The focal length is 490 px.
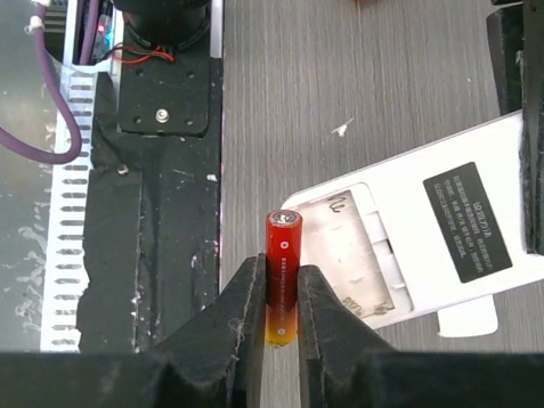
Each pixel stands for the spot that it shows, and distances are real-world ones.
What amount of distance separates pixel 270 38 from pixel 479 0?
19.9 centimetres

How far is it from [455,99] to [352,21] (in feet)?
0.374

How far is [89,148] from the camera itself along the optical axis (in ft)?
1.295

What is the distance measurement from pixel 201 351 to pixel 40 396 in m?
0.047

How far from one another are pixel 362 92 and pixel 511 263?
11.53 inches

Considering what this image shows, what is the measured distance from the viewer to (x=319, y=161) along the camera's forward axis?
1.341ft

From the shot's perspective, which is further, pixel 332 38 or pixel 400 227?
pixel 332 38

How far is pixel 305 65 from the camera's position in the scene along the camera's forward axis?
0.424 meters

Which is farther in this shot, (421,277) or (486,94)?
(486,94)

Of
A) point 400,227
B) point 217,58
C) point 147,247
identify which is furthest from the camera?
point 217,58

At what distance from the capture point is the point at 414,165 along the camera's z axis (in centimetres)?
15.5

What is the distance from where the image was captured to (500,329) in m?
0.392

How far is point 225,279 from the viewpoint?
38.4 centimetres

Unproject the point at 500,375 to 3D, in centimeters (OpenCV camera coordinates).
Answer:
(1.6, 1.2, 3.3)

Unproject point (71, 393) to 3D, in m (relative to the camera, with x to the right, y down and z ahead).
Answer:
(-0.013, 0.013, 0.033)

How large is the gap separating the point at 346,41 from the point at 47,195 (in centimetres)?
27.7

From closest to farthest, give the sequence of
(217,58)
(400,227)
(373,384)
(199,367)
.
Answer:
(373,384)
(199,367)
(400,227)
(217,58)

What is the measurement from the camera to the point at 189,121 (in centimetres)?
39.8

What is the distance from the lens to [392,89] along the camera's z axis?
0.426 m

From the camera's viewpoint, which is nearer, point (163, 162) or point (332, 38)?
point (163, 162)

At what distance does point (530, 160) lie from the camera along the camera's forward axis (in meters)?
0.140

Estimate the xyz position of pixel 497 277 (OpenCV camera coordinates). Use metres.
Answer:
(0.073, 0.024, 0.156)

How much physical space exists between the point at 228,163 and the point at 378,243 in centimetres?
25.3
